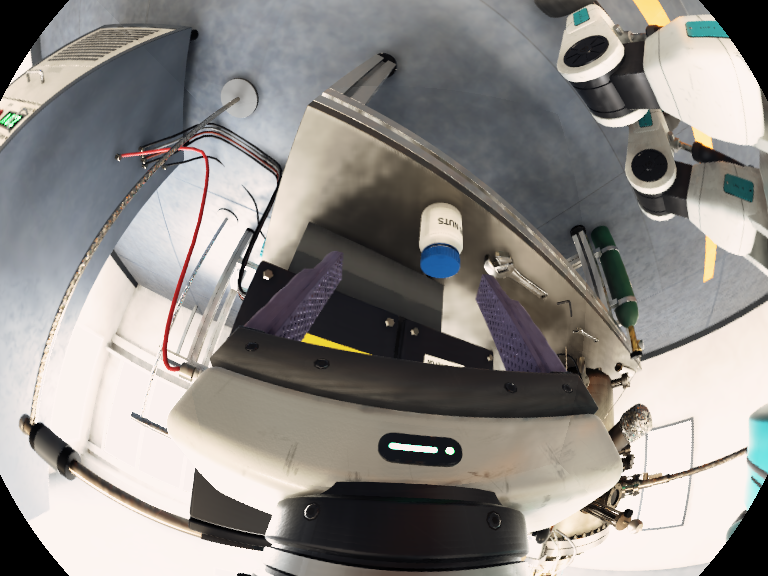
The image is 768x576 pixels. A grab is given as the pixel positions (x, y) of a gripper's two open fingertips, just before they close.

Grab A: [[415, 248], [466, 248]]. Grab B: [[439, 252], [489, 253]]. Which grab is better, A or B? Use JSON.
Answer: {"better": "A", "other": "finger_hits_object"}

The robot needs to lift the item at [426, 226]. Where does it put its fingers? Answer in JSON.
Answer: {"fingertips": [[413, 246], [469, 248]]}

